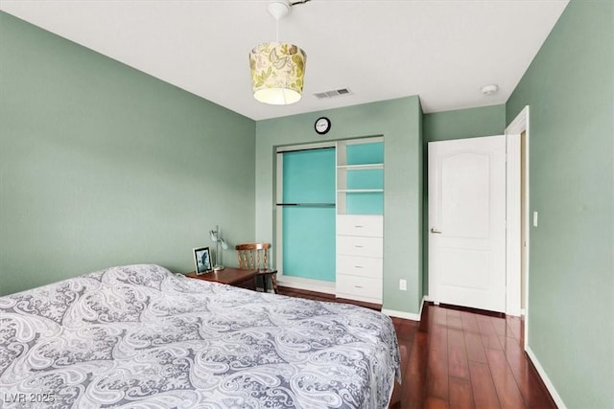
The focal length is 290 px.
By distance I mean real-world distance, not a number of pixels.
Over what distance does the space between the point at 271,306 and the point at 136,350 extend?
2.64ft

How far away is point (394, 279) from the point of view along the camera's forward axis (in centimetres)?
333

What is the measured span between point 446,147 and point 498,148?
55 centimetres

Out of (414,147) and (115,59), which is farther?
(414,147)

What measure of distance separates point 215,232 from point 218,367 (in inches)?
92.6

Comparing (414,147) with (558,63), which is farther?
(414,147)

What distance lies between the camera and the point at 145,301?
2.03m

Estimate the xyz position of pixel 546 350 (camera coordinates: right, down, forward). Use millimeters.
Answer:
(1706, 1039, 2057)

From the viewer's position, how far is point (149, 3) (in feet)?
5.89

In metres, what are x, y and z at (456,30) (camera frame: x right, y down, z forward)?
(1.04, -1.22, 2.02)

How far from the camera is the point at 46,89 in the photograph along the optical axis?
2045mm

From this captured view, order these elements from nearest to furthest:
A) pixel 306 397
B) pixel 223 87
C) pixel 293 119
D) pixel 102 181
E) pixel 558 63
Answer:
pixel 306 397 → pixel 558 63 → pixel 102 181 → pixel 223 87 → pixel 293 119

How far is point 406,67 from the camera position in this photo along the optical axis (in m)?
2.57

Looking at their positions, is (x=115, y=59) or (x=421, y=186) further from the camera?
(x=421, y=186)

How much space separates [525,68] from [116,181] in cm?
368

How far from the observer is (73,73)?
219cm

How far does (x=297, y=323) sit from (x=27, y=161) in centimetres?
210

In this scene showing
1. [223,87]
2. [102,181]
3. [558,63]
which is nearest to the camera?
[558,63]

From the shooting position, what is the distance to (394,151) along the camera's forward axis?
11.0 ft

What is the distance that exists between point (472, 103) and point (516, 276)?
2076 mm

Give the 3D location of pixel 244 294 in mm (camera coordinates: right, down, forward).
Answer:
(-484, 695, 2225)

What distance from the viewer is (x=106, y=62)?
240 centimetres

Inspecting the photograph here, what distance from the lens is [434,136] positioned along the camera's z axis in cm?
382
